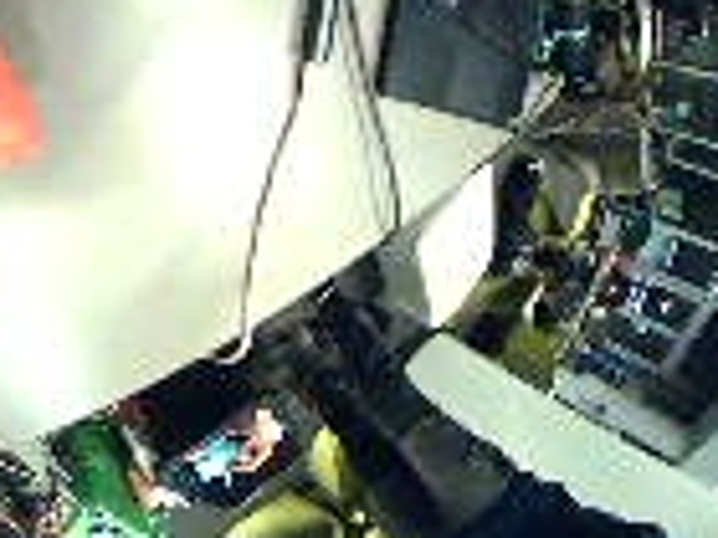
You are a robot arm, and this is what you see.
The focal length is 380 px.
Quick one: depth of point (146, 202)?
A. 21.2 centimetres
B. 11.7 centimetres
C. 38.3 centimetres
A.
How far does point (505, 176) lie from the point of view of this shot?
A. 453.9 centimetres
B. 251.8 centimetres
B.
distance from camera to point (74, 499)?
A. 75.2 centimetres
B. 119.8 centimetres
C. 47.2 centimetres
A.
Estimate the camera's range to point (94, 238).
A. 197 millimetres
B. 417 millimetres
A.
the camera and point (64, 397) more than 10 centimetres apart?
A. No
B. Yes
B.
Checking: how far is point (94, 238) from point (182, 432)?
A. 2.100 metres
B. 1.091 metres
B.
